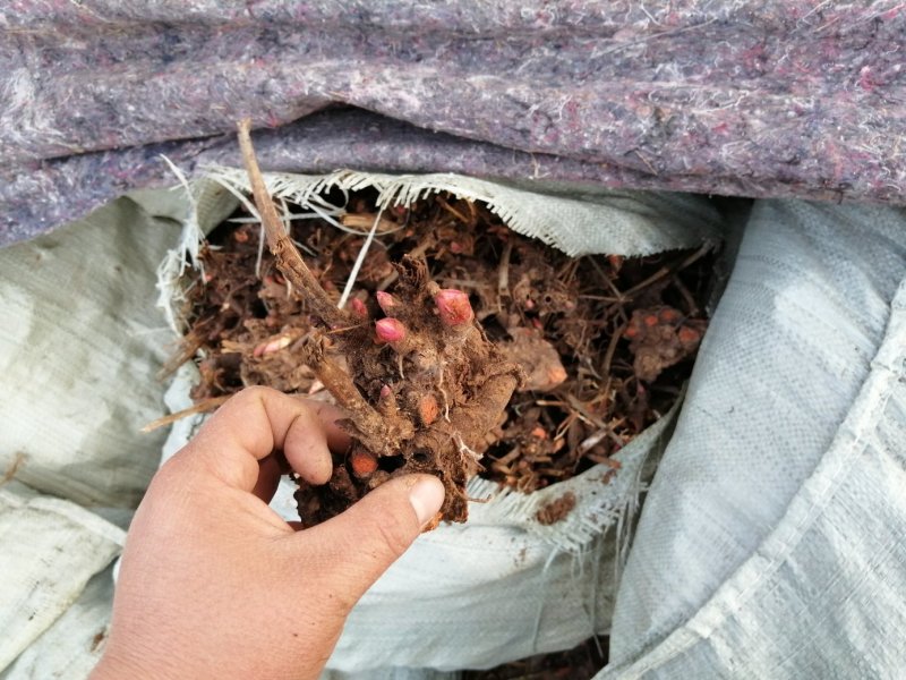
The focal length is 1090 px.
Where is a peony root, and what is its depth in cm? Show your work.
Location: (395, 376)
Edges: (246, 121), (467, 512)
Apparent size = √((467 - 246)² + (512 - 121)²) = 449 px
Real size ≈ 18.2 cm
Distance from the camera = focal length · real size / apparent size = 1090 · 18.2 / 449 = 44.2 cm
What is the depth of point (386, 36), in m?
0.509
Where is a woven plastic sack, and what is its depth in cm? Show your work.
Location: (501, 536)
Edges: (483, 663), (496, 183)
Apparent size = √((496 - 483)² + (663 - 183)²) = 480 px
Real size ≈ 26.0 cm
Distance from the camera = focal length · real size / apparent size = 1090 · 26.0 / 480 = 59.0 cm
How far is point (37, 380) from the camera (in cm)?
62.6
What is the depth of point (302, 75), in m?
0.505
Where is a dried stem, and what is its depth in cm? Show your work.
Location: (284, 243)
Edges: (239, 122), (325, 383)
Apparent size = √((325 - 239)² + (383 - 122)²) = 275 px
Real size ≈ 9.9 cm
Distance from the camera = focal length · real size / apparent size = 1090 · 9.9 / 275 = 39.2 cm
